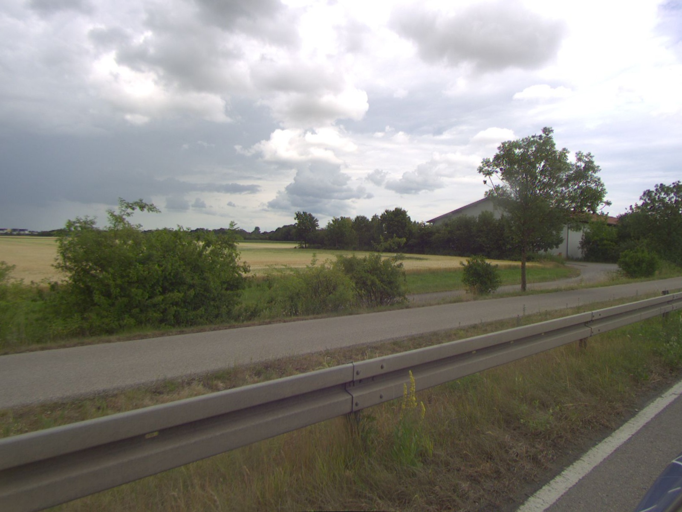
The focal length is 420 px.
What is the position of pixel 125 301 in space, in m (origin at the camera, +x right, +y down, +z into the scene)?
(-3.97, 0.80, 7.85)

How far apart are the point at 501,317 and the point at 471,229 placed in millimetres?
53719

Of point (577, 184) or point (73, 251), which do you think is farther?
point (577, 184)

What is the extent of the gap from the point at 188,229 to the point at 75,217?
2265 millimetres

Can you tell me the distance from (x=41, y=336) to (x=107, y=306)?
1.11 m

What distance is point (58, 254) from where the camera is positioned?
325 inches

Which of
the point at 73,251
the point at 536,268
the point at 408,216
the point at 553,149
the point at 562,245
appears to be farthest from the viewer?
the point at 408,216

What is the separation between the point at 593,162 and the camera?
16.9 meters

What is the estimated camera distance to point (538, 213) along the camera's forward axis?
16.6 m

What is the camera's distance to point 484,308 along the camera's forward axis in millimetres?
11593

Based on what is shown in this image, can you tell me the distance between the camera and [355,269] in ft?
41.3

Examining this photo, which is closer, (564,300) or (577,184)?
(564,300)

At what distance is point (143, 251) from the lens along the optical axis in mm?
8804

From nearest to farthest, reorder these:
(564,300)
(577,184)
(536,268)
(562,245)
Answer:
(564,300) → (577,184) → (536,268) → (562,245)

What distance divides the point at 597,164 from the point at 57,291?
18.8 m

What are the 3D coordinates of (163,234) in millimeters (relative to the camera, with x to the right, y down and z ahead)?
(-3831, -457, 9226)

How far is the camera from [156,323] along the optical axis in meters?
8.22

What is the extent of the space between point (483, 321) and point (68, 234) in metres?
8.64

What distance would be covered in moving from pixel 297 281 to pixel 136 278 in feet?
13.5

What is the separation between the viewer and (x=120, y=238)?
8562 mm

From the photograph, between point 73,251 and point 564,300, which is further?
point 564,300

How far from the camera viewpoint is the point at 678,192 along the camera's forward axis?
40.4 m

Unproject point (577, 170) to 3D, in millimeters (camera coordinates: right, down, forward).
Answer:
(9638, -3343, 17055)
